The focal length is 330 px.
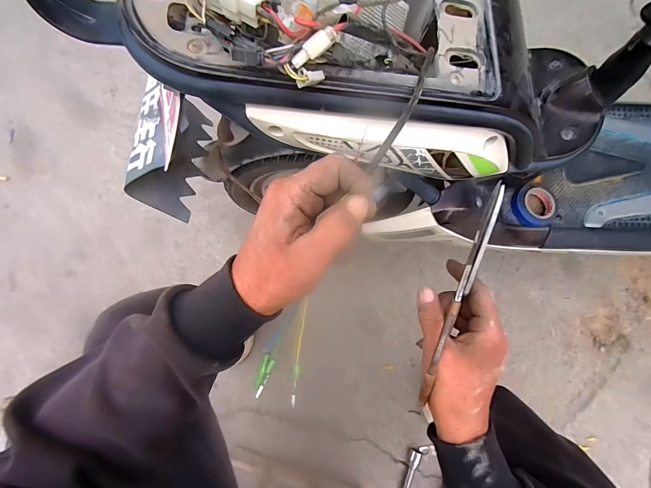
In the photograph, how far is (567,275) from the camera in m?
0.802

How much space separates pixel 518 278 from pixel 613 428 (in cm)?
36.9

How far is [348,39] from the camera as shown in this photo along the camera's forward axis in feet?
0.906

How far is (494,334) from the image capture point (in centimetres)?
27.8

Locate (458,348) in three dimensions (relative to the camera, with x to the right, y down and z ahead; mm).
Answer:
(115, 90, 280)

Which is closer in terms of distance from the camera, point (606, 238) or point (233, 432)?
point (606, 238)

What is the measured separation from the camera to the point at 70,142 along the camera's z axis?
3.024ft

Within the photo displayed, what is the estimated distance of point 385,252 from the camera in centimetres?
81.5

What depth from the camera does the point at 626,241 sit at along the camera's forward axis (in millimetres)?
517

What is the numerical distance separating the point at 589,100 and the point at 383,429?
0.716 meters

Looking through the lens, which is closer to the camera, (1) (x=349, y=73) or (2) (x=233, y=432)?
(1) (x=349, y=73)

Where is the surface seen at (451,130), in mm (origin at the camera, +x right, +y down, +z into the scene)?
(118, -107, 307)

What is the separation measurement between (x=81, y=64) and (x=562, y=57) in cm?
126.2

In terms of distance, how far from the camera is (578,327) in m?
0.754

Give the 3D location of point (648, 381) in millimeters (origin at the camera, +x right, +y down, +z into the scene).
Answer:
(737, 314, 743)

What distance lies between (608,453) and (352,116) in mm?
910

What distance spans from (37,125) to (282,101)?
1.049m

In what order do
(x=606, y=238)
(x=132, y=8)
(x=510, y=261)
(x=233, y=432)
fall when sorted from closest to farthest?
(x=132, y=8)
(x=606, y=238)
(x=233, y=432)
(x=510, y=261)

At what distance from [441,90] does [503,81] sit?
0.060m

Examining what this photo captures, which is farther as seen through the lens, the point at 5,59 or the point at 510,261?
the point at 5,59

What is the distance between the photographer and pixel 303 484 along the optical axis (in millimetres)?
696

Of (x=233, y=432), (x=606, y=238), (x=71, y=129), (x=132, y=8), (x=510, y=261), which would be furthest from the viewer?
(x=71, y=129)

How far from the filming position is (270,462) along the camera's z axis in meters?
0.727
